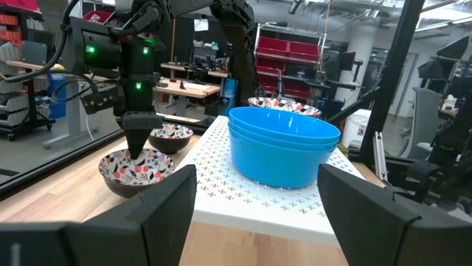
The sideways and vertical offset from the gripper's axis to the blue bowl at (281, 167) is 30 millimetres right and 48 millimetres down.
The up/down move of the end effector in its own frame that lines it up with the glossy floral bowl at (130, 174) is 168 millimetres down.
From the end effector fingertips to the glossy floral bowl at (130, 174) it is 405 millimetres.
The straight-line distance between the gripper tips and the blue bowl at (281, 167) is 117 millimetres.
